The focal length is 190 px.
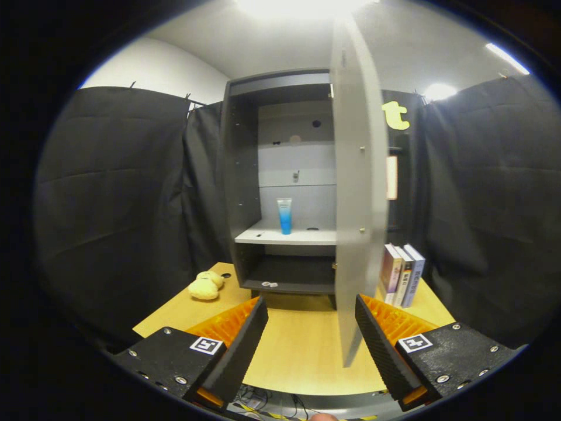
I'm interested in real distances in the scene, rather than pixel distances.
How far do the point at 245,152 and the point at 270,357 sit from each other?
79.5cm

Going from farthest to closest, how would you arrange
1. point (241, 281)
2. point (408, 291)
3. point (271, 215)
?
point (271, 215), point (241, 281), point (408, 291)

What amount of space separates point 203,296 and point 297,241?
506 mm

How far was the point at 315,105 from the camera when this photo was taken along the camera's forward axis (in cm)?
71.1

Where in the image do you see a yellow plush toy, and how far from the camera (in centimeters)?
[206, 285], 71.4 centimeters

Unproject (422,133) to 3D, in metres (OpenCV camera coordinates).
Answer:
(0.838, -0.569, 0.850)

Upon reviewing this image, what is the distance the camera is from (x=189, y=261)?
3.863 feet

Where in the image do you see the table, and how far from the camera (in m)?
(298,345), 0.439 m

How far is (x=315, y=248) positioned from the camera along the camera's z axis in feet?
2.712

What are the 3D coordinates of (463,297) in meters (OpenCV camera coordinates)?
(0.966, 0.552, 0.566)

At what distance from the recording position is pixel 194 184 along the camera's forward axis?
1.180m

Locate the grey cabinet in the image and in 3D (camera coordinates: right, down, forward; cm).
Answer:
[242,176], at (-14.2, -14.2, 68.0)

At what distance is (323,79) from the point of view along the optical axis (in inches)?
19.27

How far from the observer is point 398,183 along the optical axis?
0.944m

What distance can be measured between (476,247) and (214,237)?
1.538m

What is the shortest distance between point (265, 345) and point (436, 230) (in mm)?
1084

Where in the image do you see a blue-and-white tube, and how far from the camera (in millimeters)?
(285, 216), 619 millimeters

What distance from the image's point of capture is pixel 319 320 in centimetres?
55.3

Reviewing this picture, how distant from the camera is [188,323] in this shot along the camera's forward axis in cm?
53.8

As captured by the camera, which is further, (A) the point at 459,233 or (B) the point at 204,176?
(B) the point at 204,176

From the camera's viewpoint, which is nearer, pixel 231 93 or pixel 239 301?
pixel 231 93
